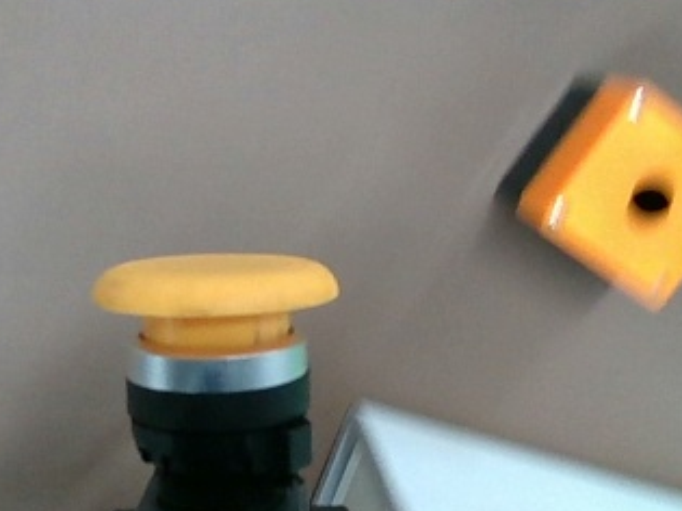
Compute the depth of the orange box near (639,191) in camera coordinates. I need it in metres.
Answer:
0.40 meters
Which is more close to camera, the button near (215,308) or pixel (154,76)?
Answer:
The button near (215,308)
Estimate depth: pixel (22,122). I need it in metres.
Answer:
0.39 meters
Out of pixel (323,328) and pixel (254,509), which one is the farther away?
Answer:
Pixel (323,328)
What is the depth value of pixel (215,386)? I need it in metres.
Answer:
0.13 meters
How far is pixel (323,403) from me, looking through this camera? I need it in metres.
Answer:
0.46 meters
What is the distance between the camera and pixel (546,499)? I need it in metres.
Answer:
0.43 meters
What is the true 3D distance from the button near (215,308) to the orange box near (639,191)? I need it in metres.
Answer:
0.31 meters
